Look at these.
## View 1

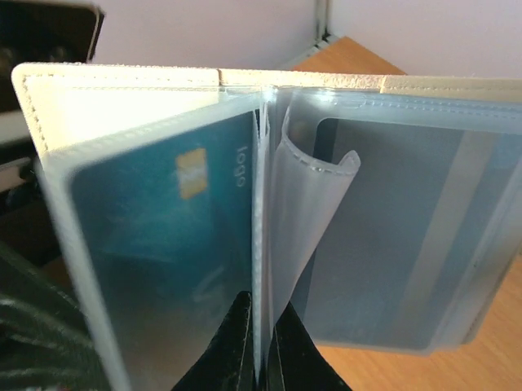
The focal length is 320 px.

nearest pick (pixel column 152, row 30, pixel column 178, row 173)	Pixel column 178, row 173
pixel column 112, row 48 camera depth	540 millimetres
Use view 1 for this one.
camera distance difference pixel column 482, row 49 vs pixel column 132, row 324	432 millimetres
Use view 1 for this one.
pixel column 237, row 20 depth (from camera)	647 millimetres
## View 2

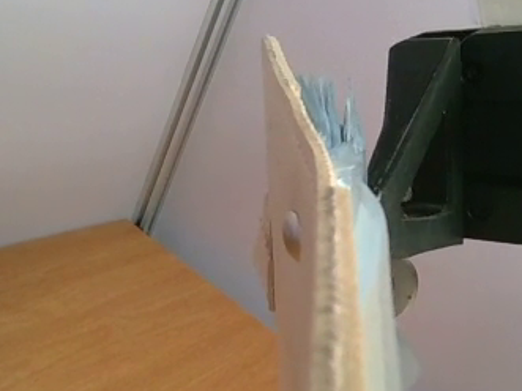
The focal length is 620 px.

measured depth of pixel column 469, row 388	797 millimetres
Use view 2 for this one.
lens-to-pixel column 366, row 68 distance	823 millimetres
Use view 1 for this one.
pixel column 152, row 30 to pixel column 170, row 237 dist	580 millimetres
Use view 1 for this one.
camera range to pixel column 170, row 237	91 millimetres
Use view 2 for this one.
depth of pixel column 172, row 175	1009 millimetres
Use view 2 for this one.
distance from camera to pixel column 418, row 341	826 millimetres
